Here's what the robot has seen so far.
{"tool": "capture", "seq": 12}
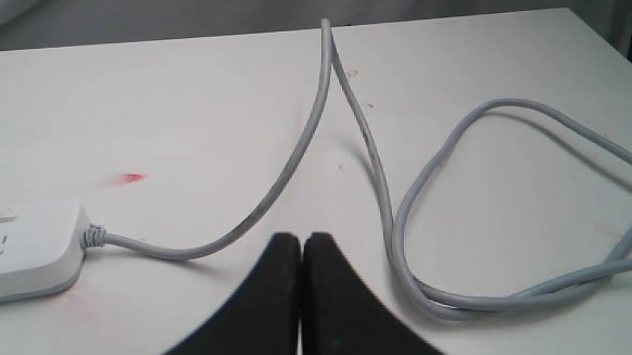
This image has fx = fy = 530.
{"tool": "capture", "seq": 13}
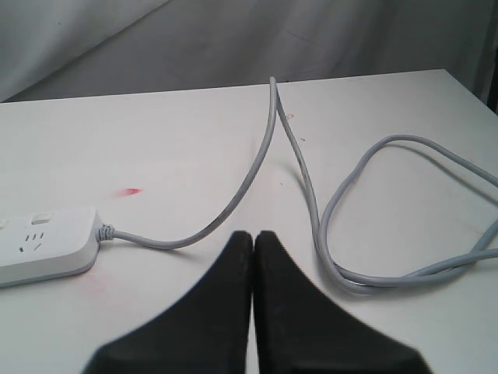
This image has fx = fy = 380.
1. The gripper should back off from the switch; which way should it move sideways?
right
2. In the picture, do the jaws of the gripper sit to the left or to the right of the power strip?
right
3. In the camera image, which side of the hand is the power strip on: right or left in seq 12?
left
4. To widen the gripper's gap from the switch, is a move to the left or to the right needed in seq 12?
right
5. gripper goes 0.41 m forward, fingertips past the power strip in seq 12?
yes
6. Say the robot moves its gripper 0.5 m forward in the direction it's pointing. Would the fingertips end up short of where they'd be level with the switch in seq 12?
no
